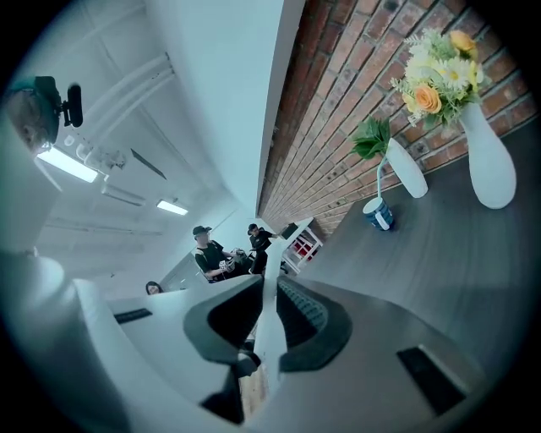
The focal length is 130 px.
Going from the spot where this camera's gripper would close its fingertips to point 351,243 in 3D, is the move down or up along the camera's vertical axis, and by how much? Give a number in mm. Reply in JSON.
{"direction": "down", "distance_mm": 66}

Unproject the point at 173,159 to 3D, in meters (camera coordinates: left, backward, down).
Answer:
(2.002, -2.133, -1.110)

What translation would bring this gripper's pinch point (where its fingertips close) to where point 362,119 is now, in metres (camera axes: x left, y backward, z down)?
(-0.363, -0.259, -0.418)

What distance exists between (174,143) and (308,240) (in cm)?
275.6

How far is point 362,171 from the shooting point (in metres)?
0.54

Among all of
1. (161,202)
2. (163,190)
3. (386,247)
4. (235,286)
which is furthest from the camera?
(163,190)

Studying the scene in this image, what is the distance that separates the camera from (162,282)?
144.76 inches

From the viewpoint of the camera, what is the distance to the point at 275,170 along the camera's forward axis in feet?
3.97

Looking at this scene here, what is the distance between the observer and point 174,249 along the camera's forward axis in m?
3.85

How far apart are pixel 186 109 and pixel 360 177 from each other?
7.645ft

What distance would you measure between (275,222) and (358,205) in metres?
2.41

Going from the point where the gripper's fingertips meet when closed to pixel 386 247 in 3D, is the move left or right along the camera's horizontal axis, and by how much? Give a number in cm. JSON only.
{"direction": "right", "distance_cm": 34.0}

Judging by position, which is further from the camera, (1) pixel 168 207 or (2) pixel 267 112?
(1) pixel 168 207

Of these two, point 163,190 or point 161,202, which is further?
point 163,190

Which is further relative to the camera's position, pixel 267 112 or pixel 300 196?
pixel 300 196

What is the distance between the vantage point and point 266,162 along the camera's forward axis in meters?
1.13

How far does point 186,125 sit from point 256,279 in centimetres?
271.3

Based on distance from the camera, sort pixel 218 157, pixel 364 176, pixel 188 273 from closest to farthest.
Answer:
pixel 364 176 < pixel 218 157 < pixel 188 273

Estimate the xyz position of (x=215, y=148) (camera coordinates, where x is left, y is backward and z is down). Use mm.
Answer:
(871, -1770, -1012)

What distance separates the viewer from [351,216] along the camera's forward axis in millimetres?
620

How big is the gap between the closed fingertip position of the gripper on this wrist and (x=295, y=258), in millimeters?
1271

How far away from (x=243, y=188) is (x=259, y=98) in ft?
6.13

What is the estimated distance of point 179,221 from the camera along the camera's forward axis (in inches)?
159.19

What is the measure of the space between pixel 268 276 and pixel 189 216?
195.89 inches

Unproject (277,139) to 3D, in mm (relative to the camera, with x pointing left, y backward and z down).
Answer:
(-48, -843, -536)

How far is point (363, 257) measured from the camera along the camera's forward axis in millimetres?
337

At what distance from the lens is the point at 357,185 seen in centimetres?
61.9
